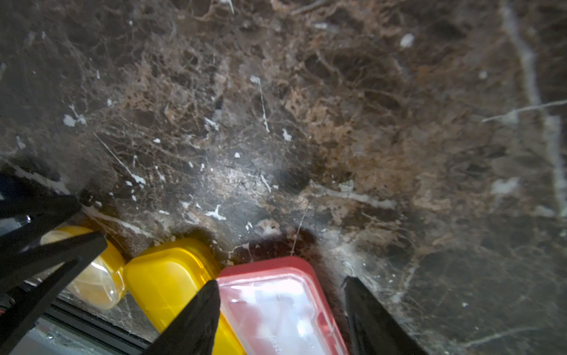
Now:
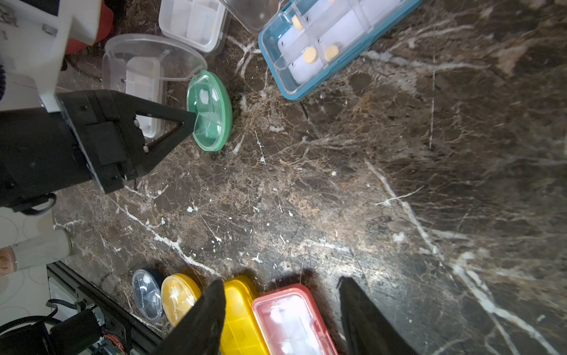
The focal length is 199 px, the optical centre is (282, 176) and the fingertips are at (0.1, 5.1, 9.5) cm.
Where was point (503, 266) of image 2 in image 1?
out of view
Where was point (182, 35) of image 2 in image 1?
out of view
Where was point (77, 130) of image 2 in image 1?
out of view
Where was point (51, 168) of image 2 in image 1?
out of view
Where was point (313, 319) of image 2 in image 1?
[318, 310]
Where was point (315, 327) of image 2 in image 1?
[319, 320]
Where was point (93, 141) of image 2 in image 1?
out of view
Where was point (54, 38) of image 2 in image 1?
out of view
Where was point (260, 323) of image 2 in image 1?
[225, 310]
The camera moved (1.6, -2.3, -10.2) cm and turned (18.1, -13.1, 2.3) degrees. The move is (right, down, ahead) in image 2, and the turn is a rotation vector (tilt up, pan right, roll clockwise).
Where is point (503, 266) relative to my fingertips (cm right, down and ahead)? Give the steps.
Match in image 1: out of view, so can't triangulate
Estimated depth ≈ 13.0 cm
Right of the camera ≈ 14.5 cm
Down from the camera ≈ 5.5 cm
From the fingertips = (right, down, depth) - fingertips = (14.5, 5.5, 13.0) - (0.1, 5.1, 9.5) = (14.4, 0.4, 3.5) cm
Would closing now pinch that exact spot? no
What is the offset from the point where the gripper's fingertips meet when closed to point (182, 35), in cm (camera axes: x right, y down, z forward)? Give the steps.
Match in image 1: out of view, so can't triangulate
Estimated depth ≈ 22.0 cm
Right of the camera ≈ -11.1 cm
Down from the camera ≈ -14.5 cm
From the fingertips = (right, down, depth) - fingertips = (-11.1, -14.5, 22.0) - (0.1, 5.1, 9.5) = (-11.2, -19.6, 12.5) cm
Would closing now pinch that exact spot? no
